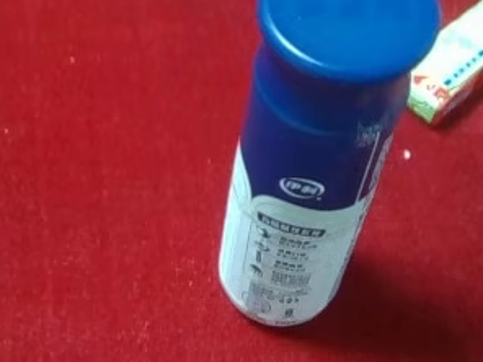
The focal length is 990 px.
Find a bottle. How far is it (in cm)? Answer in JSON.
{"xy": [346, 8], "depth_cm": 27.0}
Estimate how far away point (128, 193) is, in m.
0.446
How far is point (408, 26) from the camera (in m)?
0.267
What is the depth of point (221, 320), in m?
0.415
